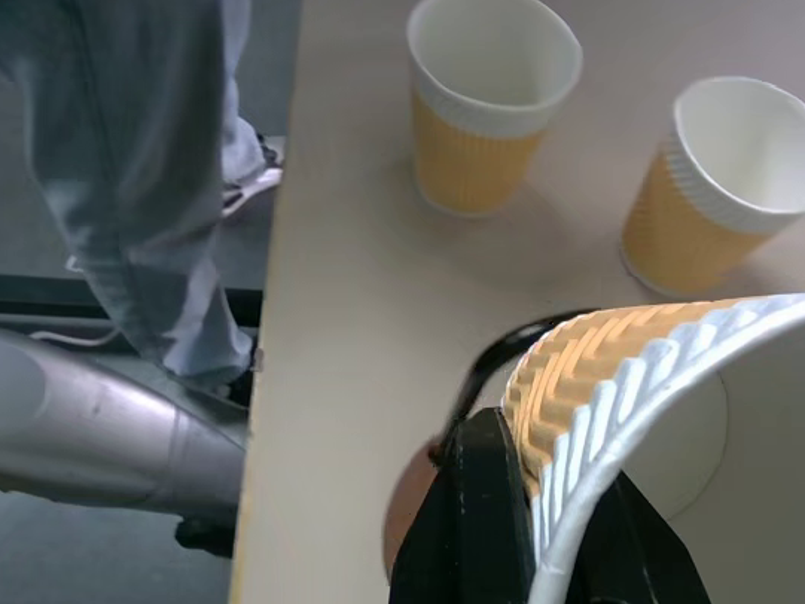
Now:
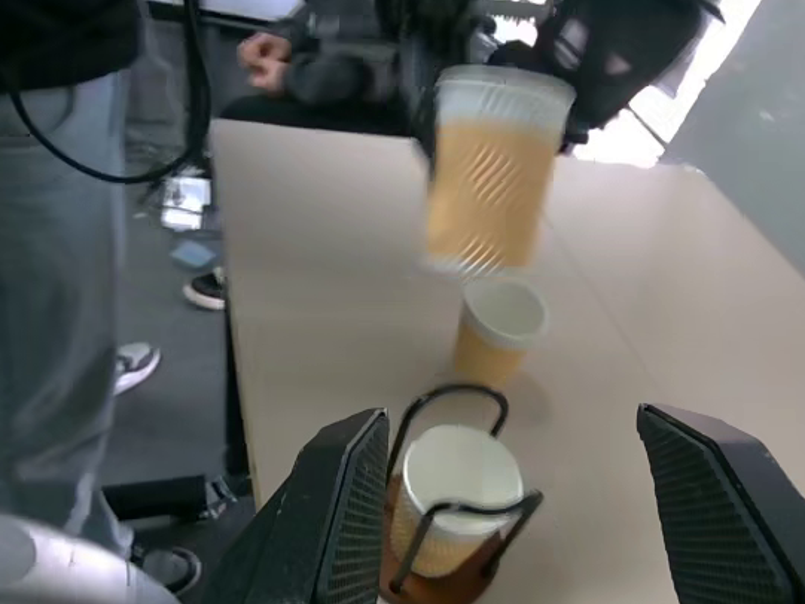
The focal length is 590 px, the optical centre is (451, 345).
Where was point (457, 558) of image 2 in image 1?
out of view
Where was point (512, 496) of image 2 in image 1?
hidden
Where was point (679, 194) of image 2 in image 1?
out of view
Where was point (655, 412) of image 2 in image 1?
on the gripper
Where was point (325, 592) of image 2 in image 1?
on the gripper
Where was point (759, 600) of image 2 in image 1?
on the gripper
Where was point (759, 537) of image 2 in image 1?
on the gripper
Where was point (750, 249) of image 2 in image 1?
out of view
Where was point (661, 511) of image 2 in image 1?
on the gripper
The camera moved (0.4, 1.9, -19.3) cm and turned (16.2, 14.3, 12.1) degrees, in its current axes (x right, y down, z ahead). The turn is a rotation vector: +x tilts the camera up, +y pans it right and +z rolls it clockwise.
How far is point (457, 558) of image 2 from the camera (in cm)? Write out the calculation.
In image 1: out of view, so can't triangulate
Depth ≈ 36.8 cm
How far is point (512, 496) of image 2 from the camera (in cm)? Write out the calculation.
In image 1: hidden, so can't triangulate
Depth ≈ 35.5 cm
